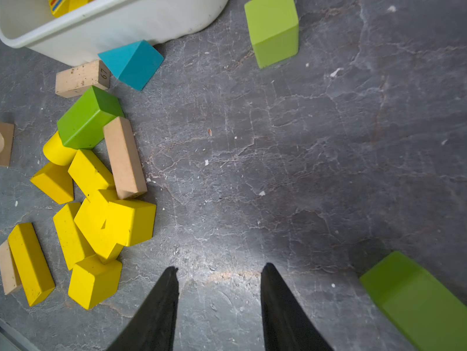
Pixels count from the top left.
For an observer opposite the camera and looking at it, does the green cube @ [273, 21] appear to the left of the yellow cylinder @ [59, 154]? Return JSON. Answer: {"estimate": "yes"}
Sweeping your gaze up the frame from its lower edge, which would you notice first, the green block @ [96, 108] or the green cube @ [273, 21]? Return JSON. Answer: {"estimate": "the green block"}
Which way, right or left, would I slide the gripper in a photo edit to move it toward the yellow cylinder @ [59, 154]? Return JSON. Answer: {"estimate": "left"}
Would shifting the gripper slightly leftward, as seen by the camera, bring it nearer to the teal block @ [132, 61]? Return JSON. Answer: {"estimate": "yes"}
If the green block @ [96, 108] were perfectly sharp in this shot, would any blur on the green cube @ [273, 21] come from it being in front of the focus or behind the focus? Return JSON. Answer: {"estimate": "in front of the focus"}
